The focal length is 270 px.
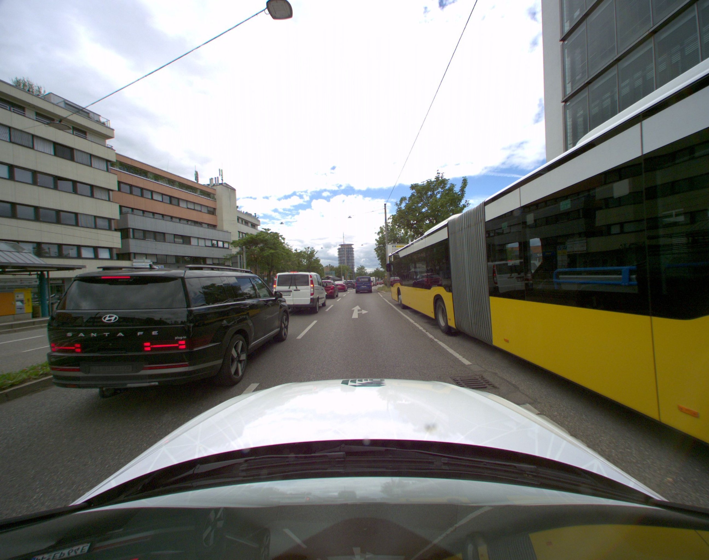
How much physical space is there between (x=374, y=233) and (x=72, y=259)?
36.7 m

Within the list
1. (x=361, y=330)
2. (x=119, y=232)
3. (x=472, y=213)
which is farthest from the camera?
(x=119, y=232)

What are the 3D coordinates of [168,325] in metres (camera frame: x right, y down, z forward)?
(-2.08, 0.50, 2.88)

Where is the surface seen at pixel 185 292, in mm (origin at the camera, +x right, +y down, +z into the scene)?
(-3121, 243, 4750)

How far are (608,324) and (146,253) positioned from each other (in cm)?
5517

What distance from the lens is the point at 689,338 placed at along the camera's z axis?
6.25ft

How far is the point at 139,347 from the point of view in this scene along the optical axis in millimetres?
2804

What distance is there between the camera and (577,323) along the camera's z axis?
112 inches

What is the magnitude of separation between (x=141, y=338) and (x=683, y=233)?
7075 millimetres

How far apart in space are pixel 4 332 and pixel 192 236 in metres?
44.6

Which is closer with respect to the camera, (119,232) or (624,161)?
(624,161)

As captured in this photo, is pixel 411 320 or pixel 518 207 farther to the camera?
pixel 411 320

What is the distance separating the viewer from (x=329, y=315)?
451 inches

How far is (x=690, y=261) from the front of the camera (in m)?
2.16

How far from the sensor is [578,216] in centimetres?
477

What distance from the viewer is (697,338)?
186 cm

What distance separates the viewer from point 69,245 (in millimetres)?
30783

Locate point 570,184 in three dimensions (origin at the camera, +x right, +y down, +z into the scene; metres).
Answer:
(2.26, -0.99, 2.84)

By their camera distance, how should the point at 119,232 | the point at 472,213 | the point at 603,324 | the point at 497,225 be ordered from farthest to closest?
the point at 119,232 > the point at 472,213 > the point at 497,225 > the point at 603,324

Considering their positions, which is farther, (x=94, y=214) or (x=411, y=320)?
(x=94, y=214)

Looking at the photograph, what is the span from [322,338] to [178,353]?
4.31 meters

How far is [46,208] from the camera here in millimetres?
29142

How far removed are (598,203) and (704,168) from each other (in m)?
1.21
